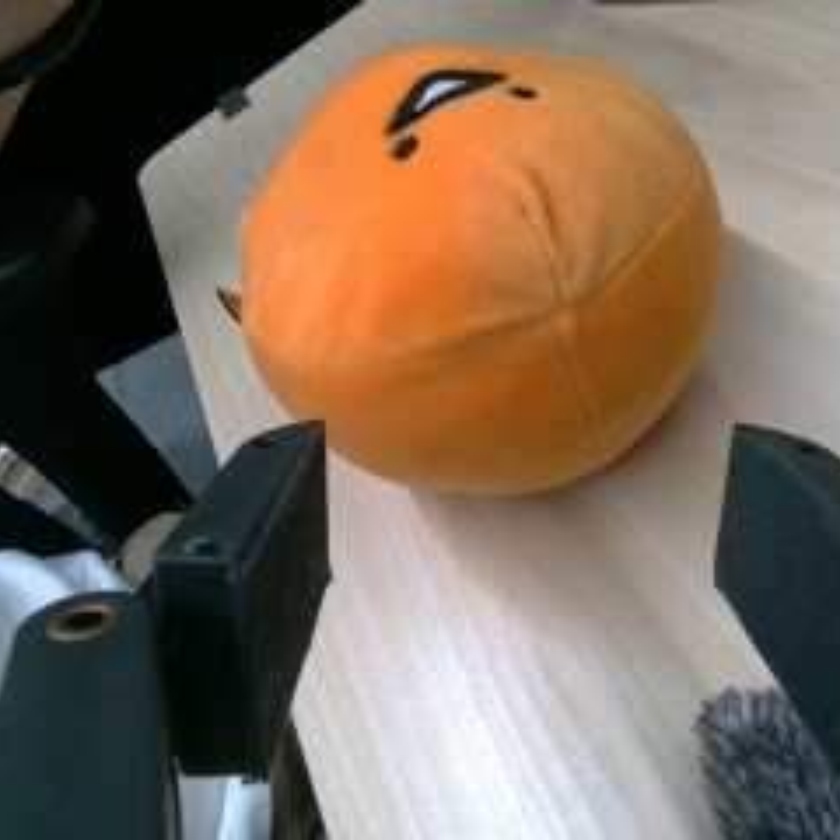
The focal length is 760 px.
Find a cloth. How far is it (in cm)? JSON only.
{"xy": [778, 771], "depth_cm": 13.0}
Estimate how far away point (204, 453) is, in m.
1.48
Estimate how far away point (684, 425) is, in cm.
21.0
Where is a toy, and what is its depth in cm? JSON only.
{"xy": [481, 264], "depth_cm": 14.4}
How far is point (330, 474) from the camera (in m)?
0.26
